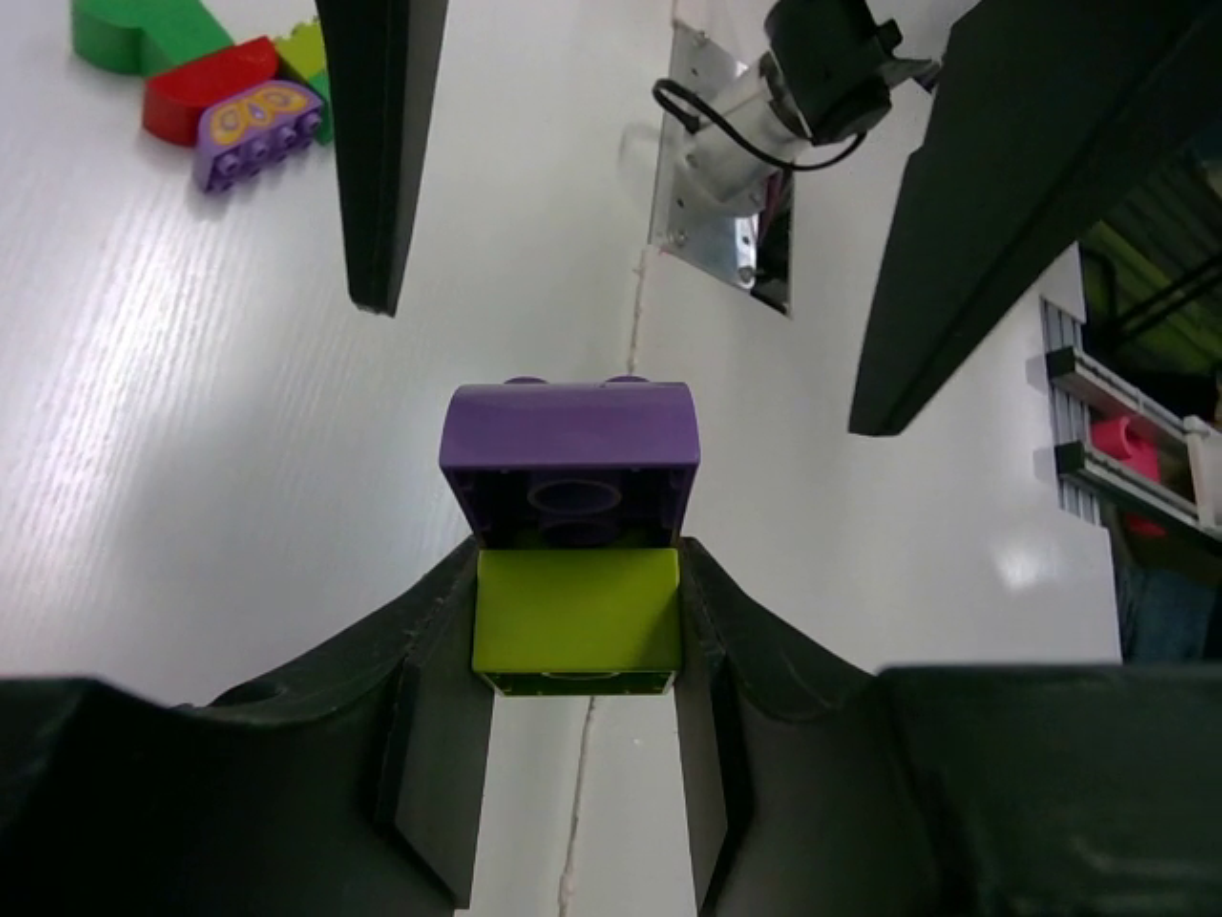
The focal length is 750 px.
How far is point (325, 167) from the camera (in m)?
0.380
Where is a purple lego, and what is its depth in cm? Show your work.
Pixel: (554, 467)
Endpoints: (442, 462), (697, 462)
Size in pixels = 697 - 442 = 255 px
Physical size ~ 3.1 cm
Depth = focal length * physical size / size in pixels = 750 * 3.1 / 255 = 9.1 cm
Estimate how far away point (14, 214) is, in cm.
30.0
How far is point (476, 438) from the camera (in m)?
0.093
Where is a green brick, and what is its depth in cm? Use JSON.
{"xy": [569, 621], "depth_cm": 11.5}
